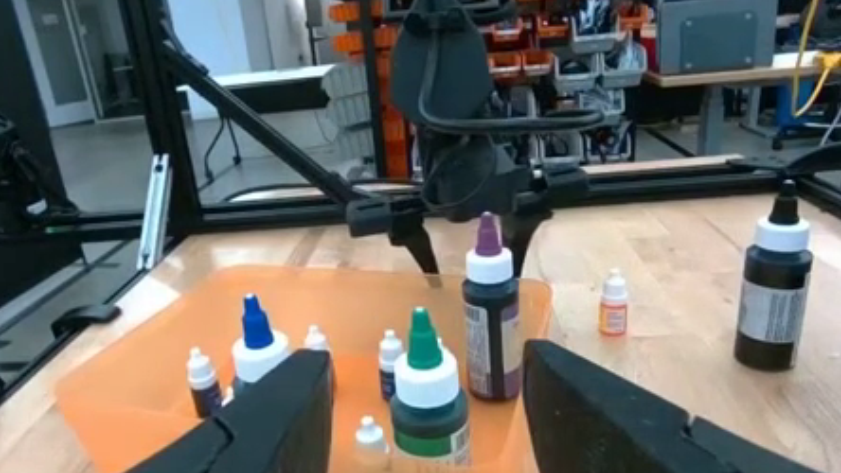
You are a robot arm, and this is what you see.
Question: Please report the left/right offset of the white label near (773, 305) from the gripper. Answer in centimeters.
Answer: The TCP must translate sideways to align with the white label near (773, 305), by 23.9 cm to the right.

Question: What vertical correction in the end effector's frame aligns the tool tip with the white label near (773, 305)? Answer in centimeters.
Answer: For the arm to point straight at the white label near (773, 305), its up/down shift in the gripper frame is 10.4 cm down.

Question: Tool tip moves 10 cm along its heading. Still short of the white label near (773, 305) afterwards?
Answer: Yes.

